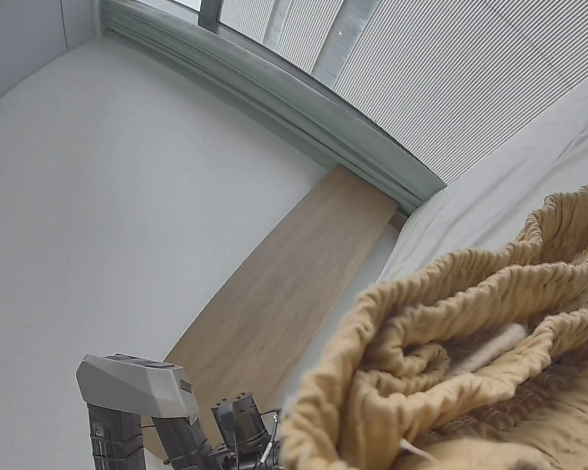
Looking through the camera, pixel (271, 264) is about 114 centimeters away.
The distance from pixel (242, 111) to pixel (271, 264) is 97 centimeters.
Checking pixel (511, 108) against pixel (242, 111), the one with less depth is pixel (511, 108).
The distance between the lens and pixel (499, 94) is 92 centimeters.
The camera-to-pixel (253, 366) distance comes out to 92 centimeters.
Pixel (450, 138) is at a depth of 117 centimeters.
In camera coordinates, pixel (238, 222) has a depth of 129 centimeters.
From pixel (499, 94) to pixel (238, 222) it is 121 centimeters.
